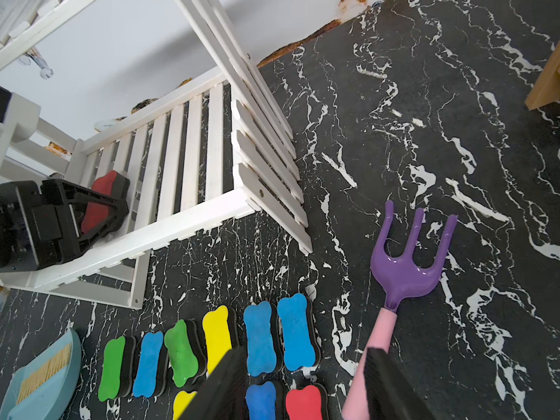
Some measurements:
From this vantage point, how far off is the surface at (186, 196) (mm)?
288 mm
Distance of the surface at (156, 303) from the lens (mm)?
433 mm
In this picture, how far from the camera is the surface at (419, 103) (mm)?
356 mm
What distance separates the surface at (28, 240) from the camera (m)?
0.248 m
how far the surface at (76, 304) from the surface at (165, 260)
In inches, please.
8.0 in
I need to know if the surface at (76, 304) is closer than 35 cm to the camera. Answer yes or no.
no
